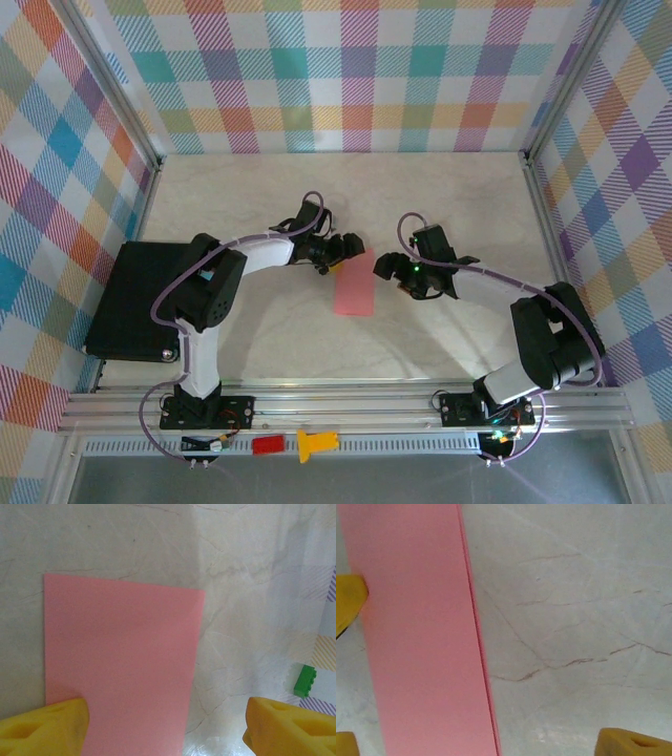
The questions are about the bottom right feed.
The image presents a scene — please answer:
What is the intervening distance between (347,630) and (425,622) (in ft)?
0.27

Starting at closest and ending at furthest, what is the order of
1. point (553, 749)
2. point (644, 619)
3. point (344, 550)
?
point (644, 619) < point (553, 749) < point (344, 550)

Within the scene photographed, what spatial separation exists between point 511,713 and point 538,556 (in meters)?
0.07

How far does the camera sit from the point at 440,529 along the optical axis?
0.476 ft

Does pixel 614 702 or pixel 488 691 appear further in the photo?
pixel 488 691

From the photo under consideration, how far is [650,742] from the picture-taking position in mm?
82

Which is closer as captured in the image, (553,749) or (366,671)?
(553,749)

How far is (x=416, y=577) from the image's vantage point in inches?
6.31

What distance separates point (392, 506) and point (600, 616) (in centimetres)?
11.9

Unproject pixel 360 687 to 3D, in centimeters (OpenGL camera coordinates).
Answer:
(-10.4, -4.2, -21.6)

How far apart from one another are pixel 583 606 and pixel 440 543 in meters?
0.07

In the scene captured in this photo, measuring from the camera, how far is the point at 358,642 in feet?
0.67

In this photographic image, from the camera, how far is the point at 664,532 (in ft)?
0.32

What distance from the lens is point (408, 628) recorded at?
172 mm

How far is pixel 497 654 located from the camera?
0.465 ft

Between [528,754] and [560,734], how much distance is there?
0.02 m

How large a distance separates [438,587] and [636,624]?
0.298 feet

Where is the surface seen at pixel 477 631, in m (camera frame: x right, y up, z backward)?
(-0.013, -0.001, -0.146)

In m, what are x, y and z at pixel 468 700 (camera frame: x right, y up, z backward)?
(-0.018, -0.036, -0.158)

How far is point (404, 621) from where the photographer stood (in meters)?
0.17

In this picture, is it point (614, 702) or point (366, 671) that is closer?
point (614, 702)

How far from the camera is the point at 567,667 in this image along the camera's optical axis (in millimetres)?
125

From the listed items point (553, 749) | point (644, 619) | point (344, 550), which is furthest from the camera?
point (344, 550)
